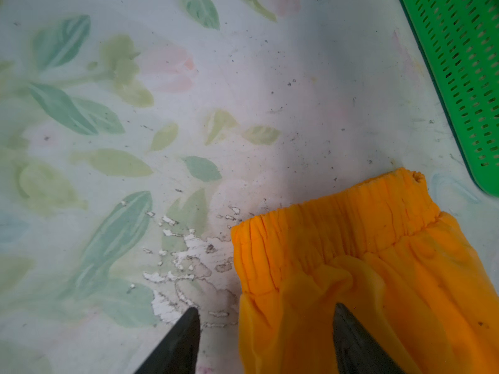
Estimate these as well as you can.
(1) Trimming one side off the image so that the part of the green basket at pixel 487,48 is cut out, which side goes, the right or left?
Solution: right
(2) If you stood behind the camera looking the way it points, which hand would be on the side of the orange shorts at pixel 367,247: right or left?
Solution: right
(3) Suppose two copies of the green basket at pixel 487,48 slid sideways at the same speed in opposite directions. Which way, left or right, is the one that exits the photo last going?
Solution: left
